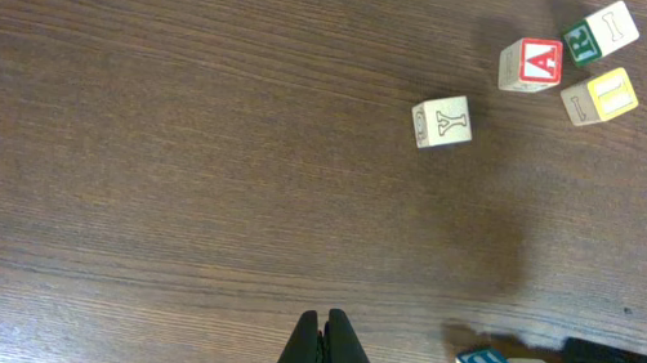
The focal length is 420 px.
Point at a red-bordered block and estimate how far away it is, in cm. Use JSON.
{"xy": [541, 50], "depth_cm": 28.6}
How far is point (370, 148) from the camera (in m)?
0.31
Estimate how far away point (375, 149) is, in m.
0.31
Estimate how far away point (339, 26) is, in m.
0.31
